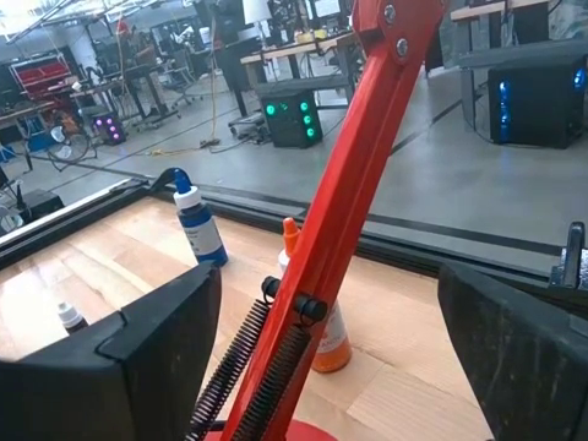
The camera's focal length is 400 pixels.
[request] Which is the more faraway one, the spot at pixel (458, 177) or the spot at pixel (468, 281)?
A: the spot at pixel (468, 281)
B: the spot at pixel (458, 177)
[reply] B
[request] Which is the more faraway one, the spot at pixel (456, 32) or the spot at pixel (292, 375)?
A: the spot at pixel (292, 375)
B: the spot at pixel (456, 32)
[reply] B
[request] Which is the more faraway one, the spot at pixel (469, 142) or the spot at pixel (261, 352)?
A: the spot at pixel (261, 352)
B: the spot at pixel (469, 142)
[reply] B
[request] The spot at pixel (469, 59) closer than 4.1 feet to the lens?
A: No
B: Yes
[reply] A
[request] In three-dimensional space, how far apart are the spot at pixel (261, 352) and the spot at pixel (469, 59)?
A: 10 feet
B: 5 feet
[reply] A
